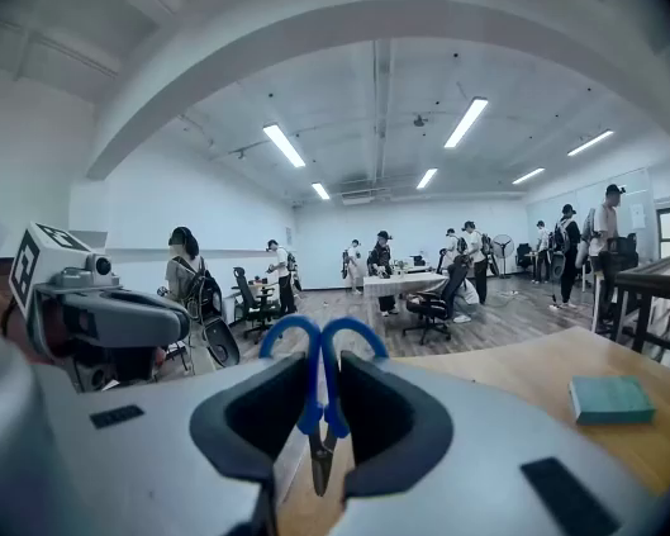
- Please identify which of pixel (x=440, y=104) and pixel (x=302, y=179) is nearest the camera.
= pixel (x=440, y=104)
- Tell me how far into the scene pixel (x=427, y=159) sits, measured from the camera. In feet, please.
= 14.1
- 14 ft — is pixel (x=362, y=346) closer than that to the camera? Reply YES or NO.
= YES
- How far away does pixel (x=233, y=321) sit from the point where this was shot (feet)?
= 10.8
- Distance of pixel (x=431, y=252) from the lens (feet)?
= 17.8
